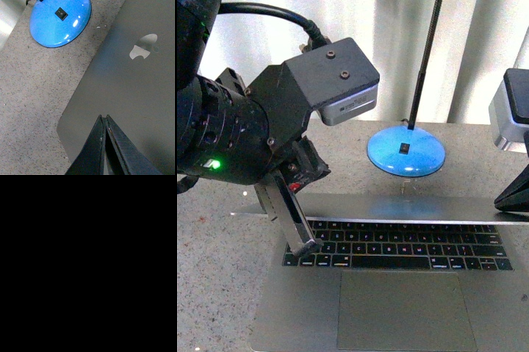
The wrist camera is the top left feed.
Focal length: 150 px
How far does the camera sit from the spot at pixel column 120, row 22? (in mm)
245 mm
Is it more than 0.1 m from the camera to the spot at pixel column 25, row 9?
yes
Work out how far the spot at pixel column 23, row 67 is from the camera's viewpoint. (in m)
0.309 m
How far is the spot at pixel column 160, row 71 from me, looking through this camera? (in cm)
19.3 cm
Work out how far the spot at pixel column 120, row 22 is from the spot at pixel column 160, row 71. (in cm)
11.1 cm
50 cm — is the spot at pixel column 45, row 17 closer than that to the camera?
yes
